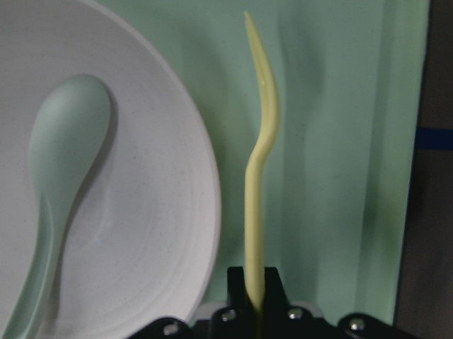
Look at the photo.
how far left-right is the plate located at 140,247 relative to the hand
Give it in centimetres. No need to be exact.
Should be 6 centimetres to the left.
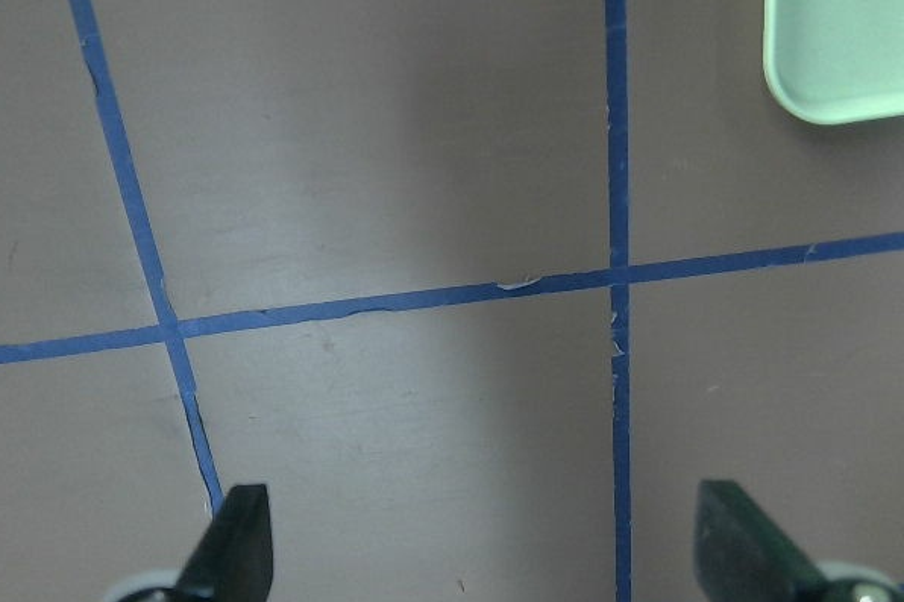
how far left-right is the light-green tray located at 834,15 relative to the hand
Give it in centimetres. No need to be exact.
Should be 17 centimetres to the right.
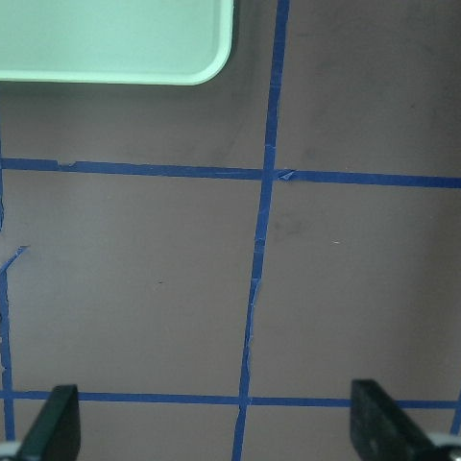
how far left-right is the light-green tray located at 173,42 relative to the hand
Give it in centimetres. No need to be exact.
Should be 2 centimetres to the left.
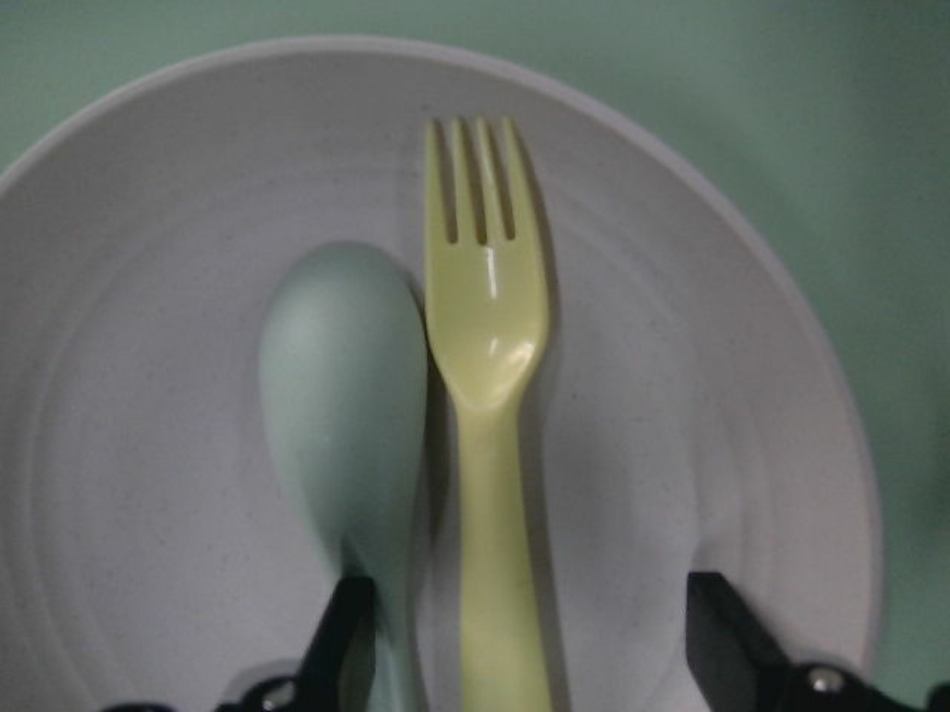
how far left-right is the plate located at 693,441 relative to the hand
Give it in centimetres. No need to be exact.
Should be 3 centimetres to the right.
